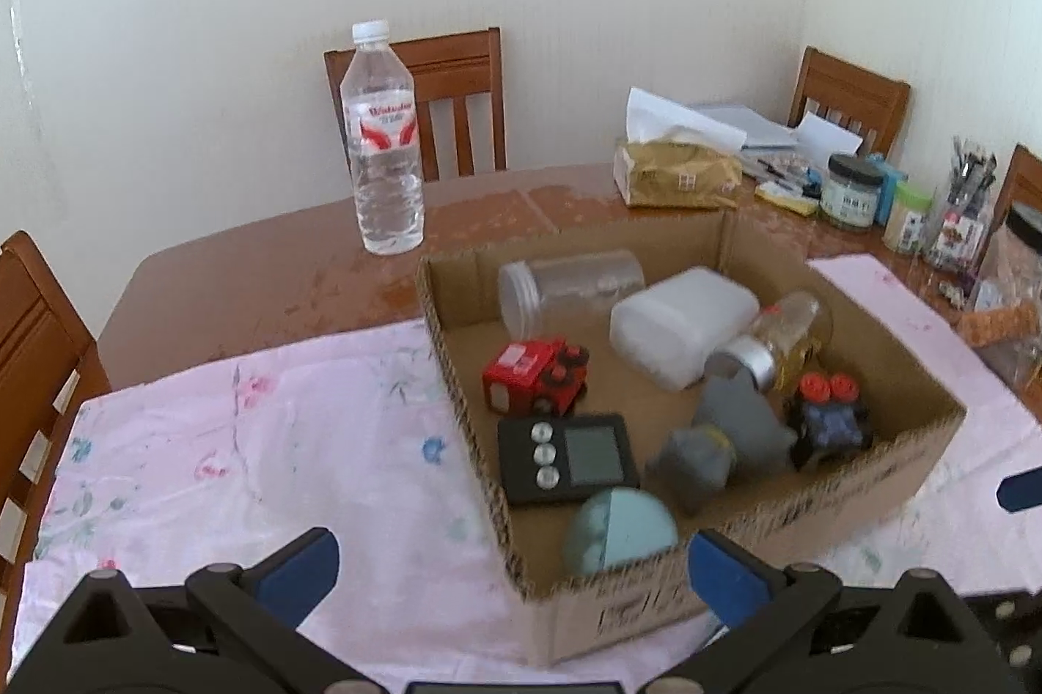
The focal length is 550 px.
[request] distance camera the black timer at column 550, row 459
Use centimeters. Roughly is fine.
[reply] 27 centimeters
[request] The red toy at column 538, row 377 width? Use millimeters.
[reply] 59 millimeters
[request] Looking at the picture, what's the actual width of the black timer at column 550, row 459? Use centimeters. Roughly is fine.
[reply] 7 centimeters
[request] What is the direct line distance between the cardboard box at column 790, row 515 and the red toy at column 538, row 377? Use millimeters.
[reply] 153 millimeters
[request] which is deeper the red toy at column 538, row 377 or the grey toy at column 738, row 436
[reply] The red toy
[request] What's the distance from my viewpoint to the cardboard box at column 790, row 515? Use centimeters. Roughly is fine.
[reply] 19 centimeters
